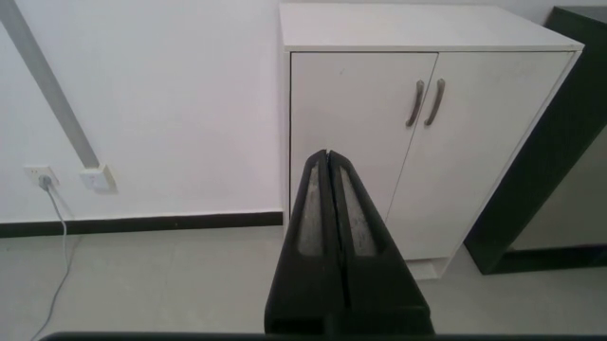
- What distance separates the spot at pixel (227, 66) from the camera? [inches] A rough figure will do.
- Approximately 35 in.
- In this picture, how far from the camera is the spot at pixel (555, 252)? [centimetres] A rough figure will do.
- Approximately 121 cm.
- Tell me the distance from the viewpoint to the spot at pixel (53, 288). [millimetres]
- Approximately 1116 mm.
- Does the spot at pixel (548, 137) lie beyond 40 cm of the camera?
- Yes.
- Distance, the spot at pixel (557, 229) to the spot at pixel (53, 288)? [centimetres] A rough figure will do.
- Approximately 182 cm.
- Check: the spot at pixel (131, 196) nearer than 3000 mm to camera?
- Yes.
